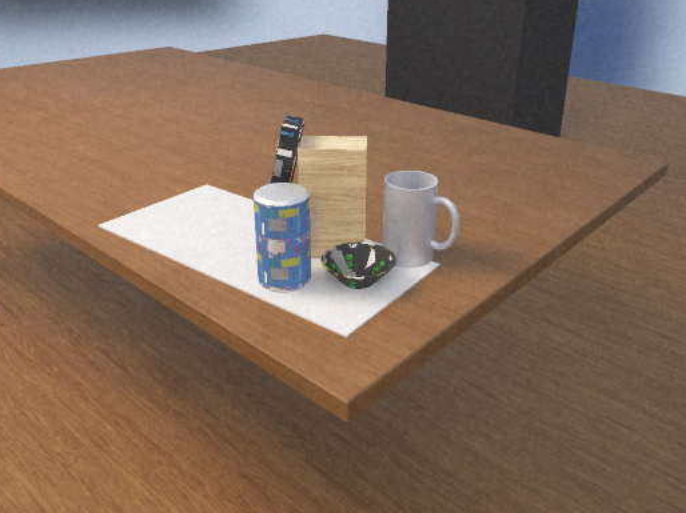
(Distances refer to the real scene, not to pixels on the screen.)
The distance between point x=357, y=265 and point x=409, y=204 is 107 mm.
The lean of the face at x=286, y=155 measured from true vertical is 0 deg.
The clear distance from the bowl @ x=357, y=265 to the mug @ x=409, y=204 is 14 mm.
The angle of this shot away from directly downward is 62 deg.
